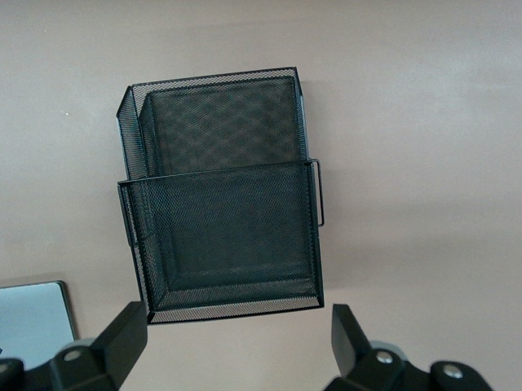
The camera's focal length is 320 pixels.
Along the camera's viewing axis, the silver laptop is 23 in out.
The breadth of the basket is about 10 in.
The estimate for the length of the basket is 15 in.
The distance between the lens and the basket is 22 in.
